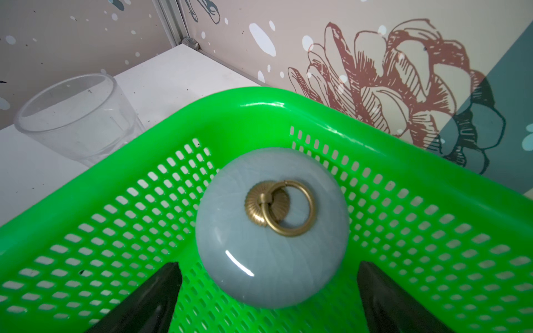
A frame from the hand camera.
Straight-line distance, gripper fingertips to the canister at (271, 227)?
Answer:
about 0.032 m
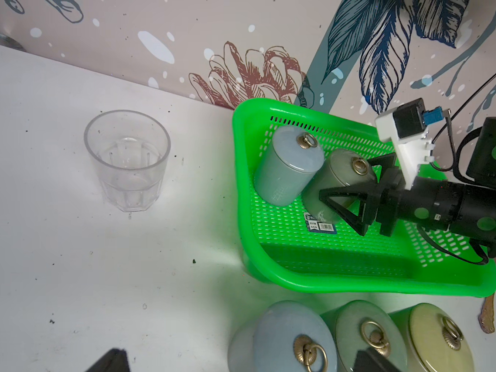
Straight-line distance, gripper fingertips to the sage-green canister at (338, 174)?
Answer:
about 0.286 m
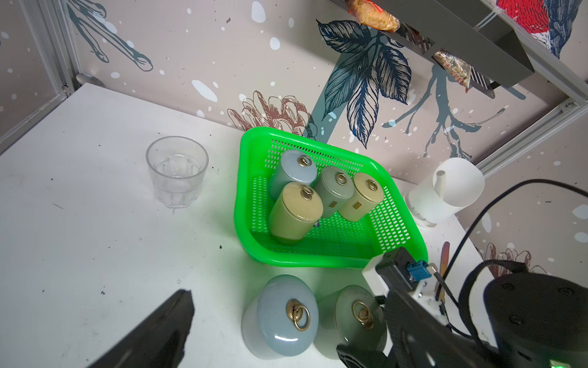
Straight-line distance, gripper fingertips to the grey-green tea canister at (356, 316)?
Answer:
about 0.213 m
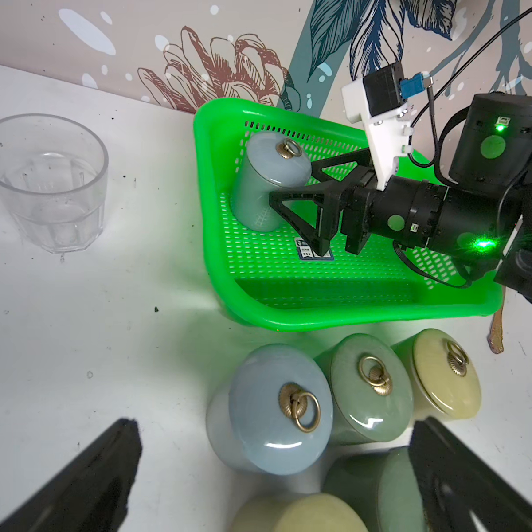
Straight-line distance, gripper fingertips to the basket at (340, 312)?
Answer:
about 0.170 m
